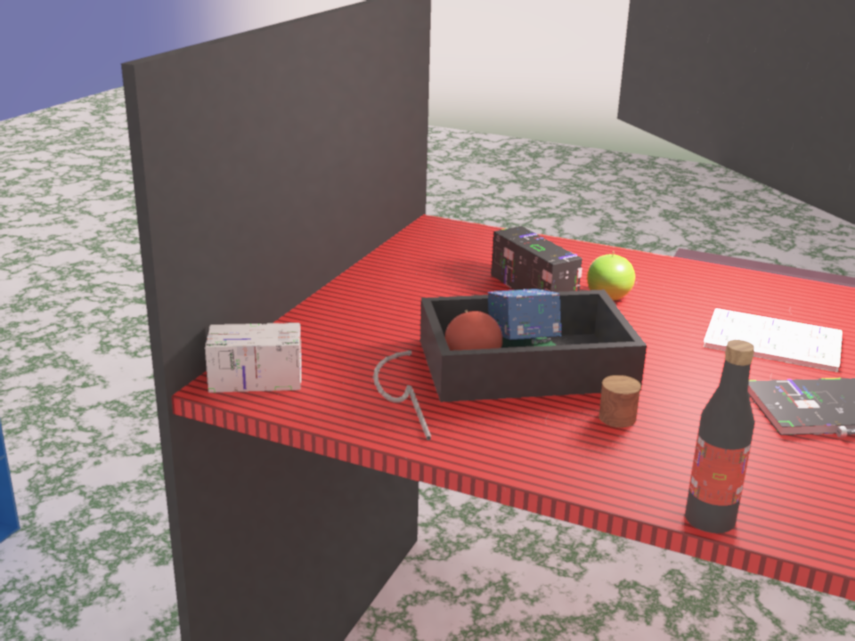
How far does pixel (596, 321) lie from the point of view of this shot? Report lengths in metres. Return JSON. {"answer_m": 1.63}
Need depth of the book near (777, 339) from the camera. Report lengths in metres. Return JSON. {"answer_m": 1.62}
In this picture, how far from the camera is the cylinder near (619, 401)? Report lengths in metres. Return JSON. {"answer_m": 1.37}
